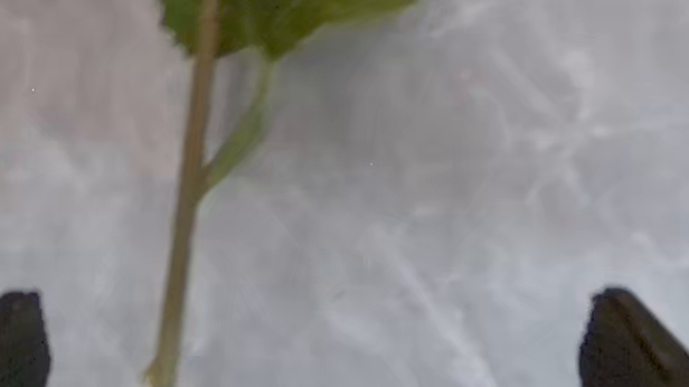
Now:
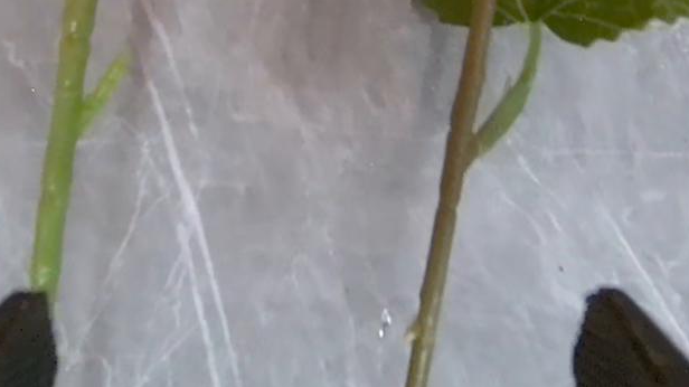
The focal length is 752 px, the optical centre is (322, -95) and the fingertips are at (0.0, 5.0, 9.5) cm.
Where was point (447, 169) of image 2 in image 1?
[182, 207]
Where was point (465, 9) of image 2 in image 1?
[203, 40]
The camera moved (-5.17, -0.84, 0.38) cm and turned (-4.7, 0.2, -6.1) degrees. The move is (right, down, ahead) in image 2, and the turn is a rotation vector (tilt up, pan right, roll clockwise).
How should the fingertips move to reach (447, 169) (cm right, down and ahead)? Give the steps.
Same point in image 1: (182, 207)
Lens distortion: small
Without the rotation = (182, 207) rotated by (4.7, -0.2, 6.1) degrees = (156, 122)
Disparity in x = 156 - 447 = -291 px
Pixels from centre = 156 - 322 = -166 px
Depth = (focal length * move right - pixels from centre * move ahead) / disparity = (752 * (-5.17) - (-166) * 0.38) / (-291) = (-3887.84 - (-63.08)) / (-291) = -3824.76 / (-291) = 13.1 cm
Right of the camera: about 2.2 cm
Down from the camera: about 4.3 cm
From the fingertips = (right, down, depth) - fingertips = (2.2, 4.3, 13.1) - (0.0, 5.0, 9.5) = (2.2, -0.7, 3.6) cm
Between the fingers? no
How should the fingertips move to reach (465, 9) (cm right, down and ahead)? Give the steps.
Same point in image 1: (203, 40)
Lens distortion: small
Without the rotation = (203, 40) rotated by (4.7, -0.2, 6.1) degrees = (191, -36)
Disparity in x = 191 - 465 = -274 px
Pixels from centre = 191 - 322 = -131 px
Depth = (focal length * move right - pixels from centre * move ahead) / disparity = (752 * (-5.17) - (-131) * 0.38) / (-274) = (-3887.84 - (-49.78)) / (-274) = -3838.06 / (-274) = 14.0 cm
Right of the camera = (x - centre x) * depth / focal length = (465 - 322) * 14.0 / 752 = 2.7 cm
Down from the camera = (y - centre y) * depth / focal length = (9 - (-95)) * 14.0 / 752 = 1.9 cm
From the fingertips = (right, down, depth) - fingertips = (2.7, 1.9, 14.0) - (0.0, 5.0, 9.5) = (2.7, -3.1, 4.5) cm
Between the fingers? no
